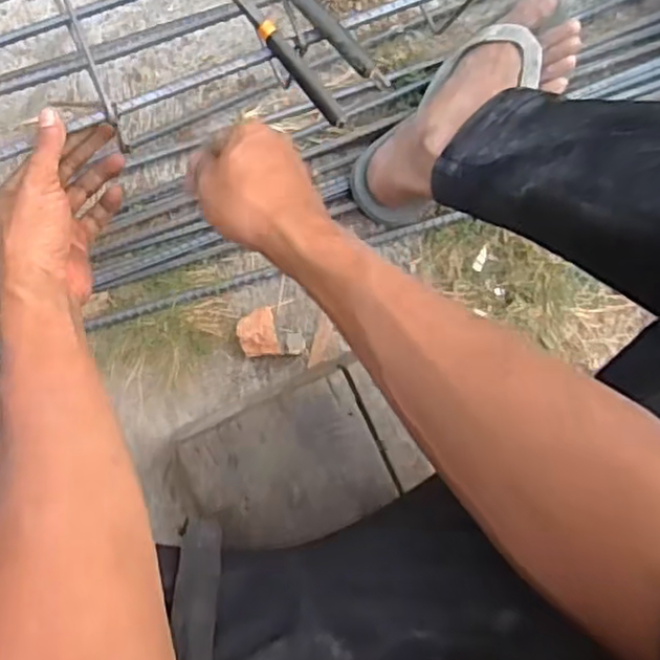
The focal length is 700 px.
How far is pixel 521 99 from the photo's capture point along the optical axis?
1.905 ft

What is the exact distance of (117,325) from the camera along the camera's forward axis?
67.8 centimetres

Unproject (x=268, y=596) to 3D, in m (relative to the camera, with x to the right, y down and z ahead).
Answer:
(-0.036, 0.137, 0.403)

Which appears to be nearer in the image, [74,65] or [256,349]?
[74,65]

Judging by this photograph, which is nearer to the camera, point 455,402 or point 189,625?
point 455,402

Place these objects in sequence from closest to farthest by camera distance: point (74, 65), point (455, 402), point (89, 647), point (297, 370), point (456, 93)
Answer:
point (89, 647), point (455, 402), point (74, 65), point (456, 93), point (297, 370)

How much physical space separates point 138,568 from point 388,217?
1.588 feet

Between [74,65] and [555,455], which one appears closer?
[555,455]

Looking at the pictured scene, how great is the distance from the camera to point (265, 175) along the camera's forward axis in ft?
1.397

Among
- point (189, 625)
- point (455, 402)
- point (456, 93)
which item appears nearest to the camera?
point (455, 402)

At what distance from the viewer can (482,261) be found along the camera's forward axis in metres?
0.753

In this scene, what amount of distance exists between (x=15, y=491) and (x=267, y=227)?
193 mm

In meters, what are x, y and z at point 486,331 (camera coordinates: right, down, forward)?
(0.070, -0.002, 0.351)

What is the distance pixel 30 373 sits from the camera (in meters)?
0.382

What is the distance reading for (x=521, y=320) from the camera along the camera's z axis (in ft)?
2.466

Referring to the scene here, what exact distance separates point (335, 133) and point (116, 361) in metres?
0.328

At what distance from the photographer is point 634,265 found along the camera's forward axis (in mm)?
438

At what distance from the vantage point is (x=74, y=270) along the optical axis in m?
0.451

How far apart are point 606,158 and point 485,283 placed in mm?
298

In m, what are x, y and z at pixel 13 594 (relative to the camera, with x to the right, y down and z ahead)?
(-0.137, 0.112, 0.306)

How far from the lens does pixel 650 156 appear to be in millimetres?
441

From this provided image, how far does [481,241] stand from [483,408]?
1.465 feet

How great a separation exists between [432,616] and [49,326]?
0.832 feet
